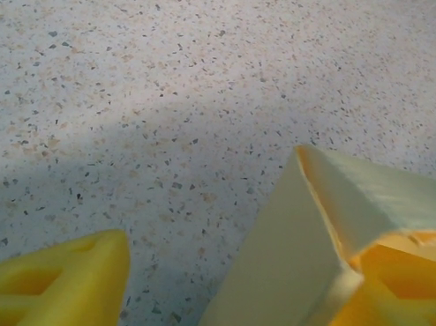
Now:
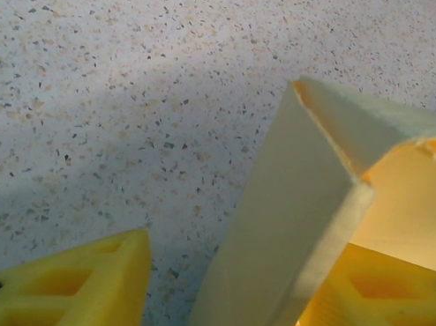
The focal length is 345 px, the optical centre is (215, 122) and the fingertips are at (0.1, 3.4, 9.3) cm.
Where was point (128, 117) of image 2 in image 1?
[139, 156]
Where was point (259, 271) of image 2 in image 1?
out of view
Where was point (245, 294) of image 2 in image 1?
out of view
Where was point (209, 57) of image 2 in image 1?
[219, 96]
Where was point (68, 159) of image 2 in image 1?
[80, 197]
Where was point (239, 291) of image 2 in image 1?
out of view
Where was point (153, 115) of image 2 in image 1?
[163, 155]
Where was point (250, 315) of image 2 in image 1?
out of view
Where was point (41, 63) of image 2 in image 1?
[58, 100]
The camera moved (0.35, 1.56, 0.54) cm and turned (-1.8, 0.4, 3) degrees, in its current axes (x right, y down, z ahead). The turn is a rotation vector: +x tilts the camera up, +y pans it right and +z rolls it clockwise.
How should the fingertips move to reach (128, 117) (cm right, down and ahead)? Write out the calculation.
Match in image 1: (139, 156)
Lens distortion: small
Corrected for the turn = (139, 156) rotated by (1.8, -0.4, -3) degrees = (138, 149)
Parallax in y = 149 - 117 = 32 px
Pixels from centre = 149 - 122 = 27 px
Depth = (focal length * move down - pixels from centre * move ahead) / parallax = (345 * 1.56 - 27 * 0.54) / 32 = (538.2 - 14.58) / 32 = 523.62 / 32 = 16.4 cm
Right of the camera = (x - centre x) * depth / focal length = (128 - 215) * 16.4 / 345 = -4.1 cm
Down from the camera = (y - centre y) * depth / focal length = (117 - 122) * 16.4 / 345 = -0.2 cm
Offset = (right, down, depth) - fingertips = (-4.1, -0.2, 16.4) - (0.1, 3.4, 9.3) = (-4.2, -3.6, 7.1) cm
Between the fingers? no
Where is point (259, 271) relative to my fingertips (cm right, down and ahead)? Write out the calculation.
Match in image 1: out of view, so can't triangulate
Estimated depth ~ 7.8 cm
Right of the camera = (x - centre x) * depth / focal length = (259 - 215) * 7.8 / 345 = 1.0 cm
Down from the camera = (y - centre y) * depth / focal length = (271 - 122) * 7.8 / 345 = 3.4 cm
Offset = (right, down, depth) - fingertips = (1.0, 3.4, 7.8) - (0.1, 3.4, 9.3) = (0.9, 0.0, -1.5) cm
Between the fingers? yes
